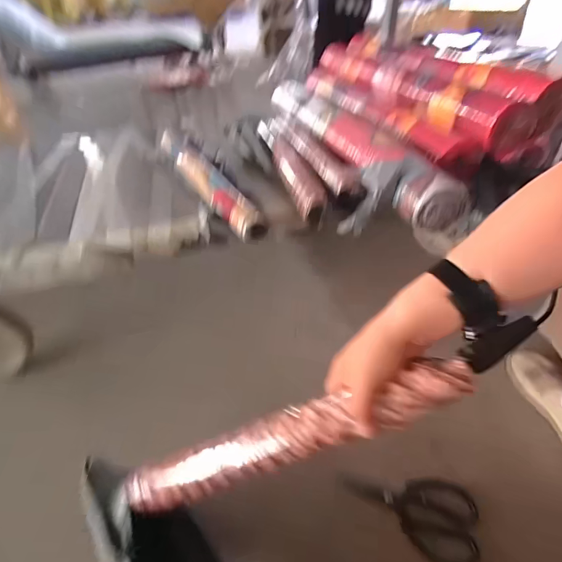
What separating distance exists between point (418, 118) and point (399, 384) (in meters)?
0.696

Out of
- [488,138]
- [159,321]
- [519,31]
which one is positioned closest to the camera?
[488,138]

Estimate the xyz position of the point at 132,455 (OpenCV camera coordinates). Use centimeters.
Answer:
(-36.2, 42.7, 87.5)

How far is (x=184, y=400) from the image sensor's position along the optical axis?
0.957m

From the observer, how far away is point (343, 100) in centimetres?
112.9

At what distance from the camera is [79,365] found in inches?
36.57

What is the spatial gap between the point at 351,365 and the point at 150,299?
74.7 cm

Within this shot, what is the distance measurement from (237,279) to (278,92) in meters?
0.649

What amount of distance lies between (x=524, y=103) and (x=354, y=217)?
0.358 metres

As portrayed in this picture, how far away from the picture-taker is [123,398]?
94.5 cm

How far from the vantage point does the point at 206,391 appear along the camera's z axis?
97.5cm

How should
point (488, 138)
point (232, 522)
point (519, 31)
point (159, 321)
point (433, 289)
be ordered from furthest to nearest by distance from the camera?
point (519, 31) → point (159, 321) → point (488, 138) → point (232, 522) → point (433, 289)

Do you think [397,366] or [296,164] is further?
[296,164]

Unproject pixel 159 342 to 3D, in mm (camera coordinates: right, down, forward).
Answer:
(-339, 171, 996)

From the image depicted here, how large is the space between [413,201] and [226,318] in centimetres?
60.2

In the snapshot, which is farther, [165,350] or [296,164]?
[165,350]

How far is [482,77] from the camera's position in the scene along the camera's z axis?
763 millimetres

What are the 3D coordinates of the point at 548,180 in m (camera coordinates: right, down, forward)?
(0.235, -0.088, 0.314)

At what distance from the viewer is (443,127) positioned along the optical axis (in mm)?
788

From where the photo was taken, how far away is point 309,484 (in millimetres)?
581

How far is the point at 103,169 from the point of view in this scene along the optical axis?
0.907 meters

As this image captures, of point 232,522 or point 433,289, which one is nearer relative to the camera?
point 433,289

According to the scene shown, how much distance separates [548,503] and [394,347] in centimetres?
46.0
